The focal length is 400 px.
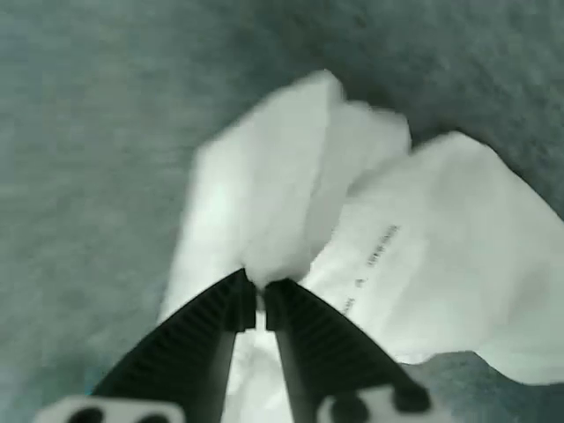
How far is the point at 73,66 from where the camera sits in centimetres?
22.6

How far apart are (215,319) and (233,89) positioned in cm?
14.3

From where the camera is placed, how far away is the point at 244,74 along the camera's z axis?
0.690ft

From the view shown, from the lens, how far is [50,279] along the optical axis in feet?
0.870

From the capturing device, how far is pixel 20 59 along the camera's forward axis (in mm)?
230

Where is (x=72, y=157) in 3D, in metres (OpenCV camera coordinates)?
(-0.125, -0.033, 0.241)

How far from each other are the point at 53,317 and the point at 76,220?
0.074 m

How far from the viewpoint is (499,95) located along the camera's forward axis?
0.631 feet

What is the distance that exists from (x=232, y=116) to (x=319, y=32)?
0.203 feet

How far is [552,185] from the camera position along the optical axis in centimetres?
19.7

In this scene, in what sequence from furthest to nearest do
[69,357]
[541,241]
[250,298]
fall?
[69,357], [541,241], [250,298]

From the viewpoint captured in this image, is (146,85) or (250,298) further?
(146,85)

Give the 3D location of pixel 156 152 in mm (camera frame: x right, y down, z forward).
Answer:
(-72, -35, 231)

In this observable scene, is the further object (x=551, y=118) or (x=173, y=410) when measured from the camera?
(x=551, y=118)

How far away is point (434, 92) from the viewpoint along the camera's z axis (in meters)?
0.197

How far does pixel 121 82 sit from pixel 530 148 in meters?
0.217

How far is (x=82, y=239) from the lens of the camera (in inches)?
10.00

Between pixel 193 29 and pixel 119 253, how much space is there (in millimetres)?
140

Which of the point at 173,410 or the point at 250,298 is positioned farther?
the point at 250,298

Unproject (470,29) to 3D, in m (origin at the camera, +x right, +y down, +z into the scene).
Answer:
(0.089, -0.086, 0.187)

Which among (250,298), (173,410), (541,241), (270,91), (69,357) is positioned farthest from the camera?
(69,357)

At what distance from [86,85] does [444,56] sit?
0.631 feet

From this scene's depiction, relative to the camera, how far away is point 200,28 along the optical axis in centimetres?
20.8
